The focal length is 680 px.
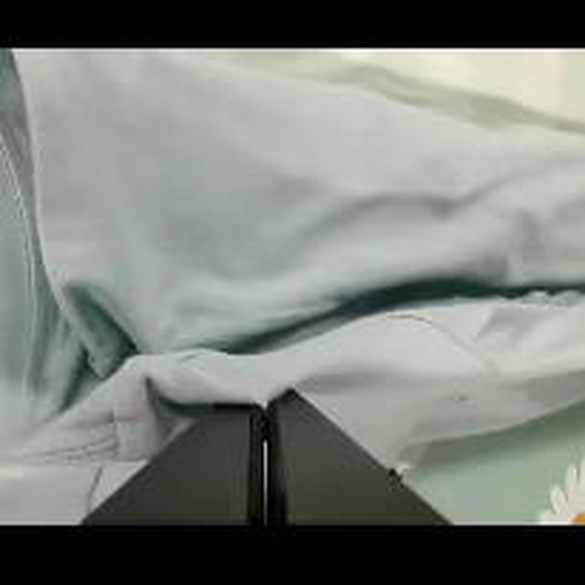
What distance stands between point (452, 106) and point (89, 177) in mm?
206

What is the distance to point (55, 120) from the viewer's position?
10.18 inches

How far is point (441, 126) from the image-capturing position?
1.190 ft

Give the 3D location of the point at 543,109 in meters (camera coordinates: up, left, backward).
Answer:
(0.111, -0.152, -0.418)

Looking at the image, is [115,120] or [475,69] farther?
[475,69]

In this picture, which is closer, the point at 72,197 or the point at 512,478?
the point at 72,197

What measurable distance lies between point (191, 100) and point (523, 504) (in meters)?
0.34

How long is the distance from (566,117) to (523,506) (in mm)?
251

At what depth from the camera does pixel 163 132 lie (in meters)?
0.28

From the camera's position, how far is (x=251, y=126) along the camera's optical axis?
29.8cm

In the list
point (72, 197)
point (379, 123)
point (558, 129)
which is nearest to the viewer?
point (72, 197)

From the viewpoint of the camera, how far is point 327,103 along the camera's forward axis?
322 millimetres

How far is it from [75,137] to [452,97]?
0.21 metres

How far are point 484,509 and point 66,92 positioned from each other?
0.34 meters

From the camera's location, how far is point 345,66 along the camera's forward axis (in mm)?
328

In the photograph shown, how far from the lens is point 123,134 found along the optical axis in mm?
272

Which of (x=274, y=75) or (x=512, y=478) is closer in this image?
(x=274, y=75)

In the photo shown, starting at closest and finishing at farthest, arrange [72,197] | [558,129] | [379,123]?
[72,197], [379,123], [558,129]

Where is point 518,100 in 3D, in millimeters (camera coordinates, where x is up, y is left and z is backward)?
(112, -132, -403)

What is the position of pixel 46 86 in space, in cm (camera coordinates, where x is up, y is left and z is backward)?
(7.8, 9.3, -25.6)

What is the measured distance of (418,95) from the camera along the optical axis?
1.177ft

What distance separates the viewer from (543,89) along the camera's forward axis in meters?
0.41

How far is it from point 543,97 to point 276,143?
0.657 feet
